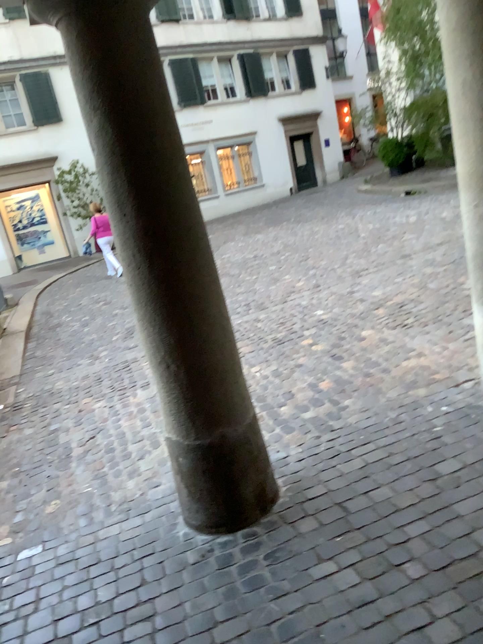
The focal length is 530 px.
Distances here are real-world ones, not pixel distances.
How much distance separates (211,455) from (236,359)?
0.41 meters

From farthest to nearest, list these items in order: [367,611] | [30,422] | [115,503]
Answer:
[30,422] → [115,503] → [367,611]

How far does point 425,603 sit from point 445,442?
38.3 inches

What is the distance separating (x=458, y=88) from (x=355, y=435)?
5.72ft

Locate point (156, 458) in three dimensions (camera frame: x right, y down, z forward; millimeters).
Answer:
(-493, 836, 3117)

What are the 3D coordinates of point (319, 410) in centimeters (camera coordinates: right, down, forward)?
(47, 56, 314)

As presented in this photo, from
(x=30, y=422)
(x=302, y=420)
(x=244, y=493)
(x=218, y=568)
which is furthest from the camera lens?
(x=30, y=422)

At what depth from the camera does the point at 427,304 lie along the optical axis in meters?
4.47

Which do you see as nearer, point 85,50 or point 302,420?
point 85,50

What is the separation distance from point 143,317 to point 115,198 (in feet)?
1.53

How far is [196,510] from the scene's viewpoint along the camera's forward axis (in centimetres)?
228

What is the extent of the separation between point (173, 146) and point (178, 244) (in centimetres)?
37

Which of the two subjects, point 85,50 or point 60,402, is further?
point 60,402

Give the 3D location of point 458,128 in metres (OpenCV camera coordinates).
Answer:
(1.01, -0.87, 2.48)

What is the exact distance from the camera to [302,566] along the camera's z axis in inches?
76.1

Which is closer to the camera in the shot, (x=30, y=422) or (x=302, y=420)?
(x=302, y=420)

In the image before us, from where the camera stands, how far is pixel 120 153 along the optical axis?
1926 millimetres

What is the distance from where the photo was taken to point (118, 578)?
2113mm

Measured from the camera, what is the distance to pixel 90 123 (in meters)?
1.96

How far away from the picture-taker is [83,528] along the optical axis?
8.36 ft

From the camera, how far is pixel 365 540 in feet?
6.49

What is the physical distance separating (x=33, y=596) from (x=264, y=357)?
251 cm

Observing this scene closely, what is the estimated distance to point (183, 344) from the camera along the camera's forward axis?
82.1 inches
